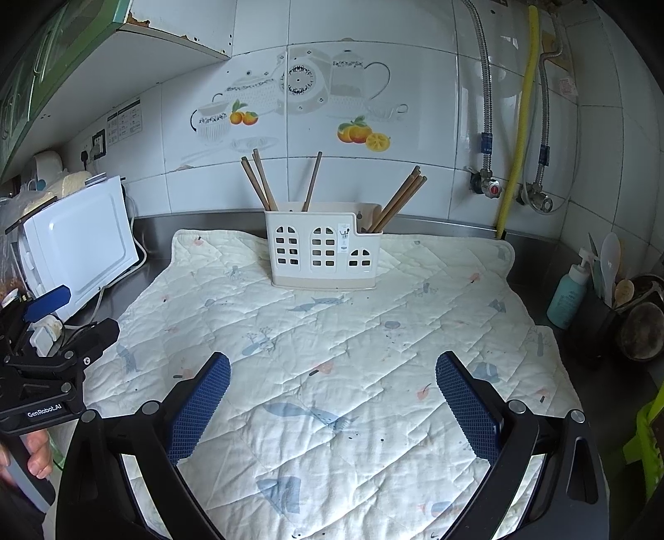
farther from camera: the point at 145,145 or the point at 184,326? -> the point at 145,145
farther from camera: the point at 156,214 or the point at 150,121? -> the point at 156,214
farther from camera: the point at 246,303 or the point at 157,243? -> the point at 157,243
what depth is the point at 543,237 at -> roughly 17.2 inches
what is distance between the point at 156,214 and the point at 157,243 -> roughly 3.2 inches
